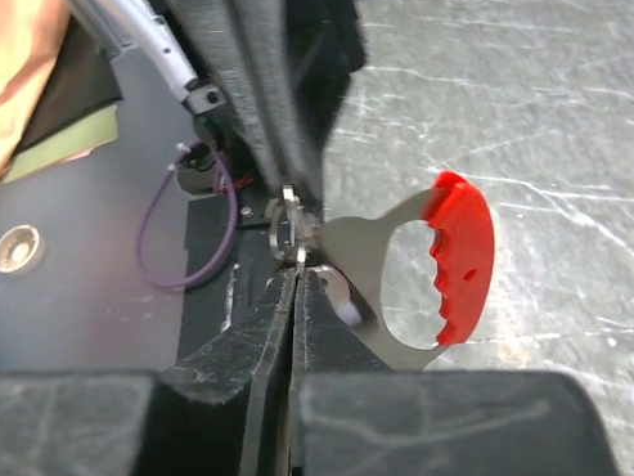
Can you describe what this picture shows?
A close view past dark gripper jaws shows a metal tool with a red handle and a metal ring, with a grey surface holding a purple cable to the left and a scratched floor to the right.
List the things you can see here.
Gripper jaws, red-handled metal tool, metal ring, purple cable, small round object, papers
Depth to the point located at [407, 277], please. A rough figure will do. Spell it out.
fifty-one centimetres
Tell me the distance from the viewpoint to the spot at pixel [472, 89]. A rough figure will do. Spell it out.
sixty centimetres
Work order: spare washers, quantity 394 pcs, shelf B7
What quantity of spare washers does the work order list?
The work order lists 394 pcs of spare washers.
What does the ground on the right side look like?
It is a grey floor with pale scuffs and scratch lines.
